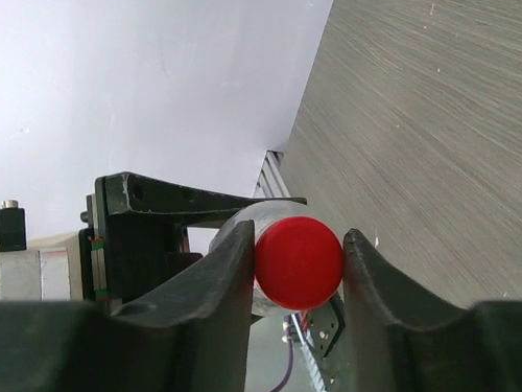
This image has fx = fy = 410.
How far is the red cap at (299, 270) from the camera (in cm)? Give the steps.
Actual span ≈ 3.3 cm
Opposite edges: (295, 216), (302, 309)
Span in the image = √((302 − 295)² + (309 − 216)²) = 93 px
Distance from the camera = focal length × actual span / span in the image = 410 × 3.3 / 93 = 14.5 cm
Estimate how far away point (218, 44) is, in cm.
66.0
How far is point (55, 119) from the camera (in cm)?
65.2
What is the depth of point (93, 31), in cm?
59.8
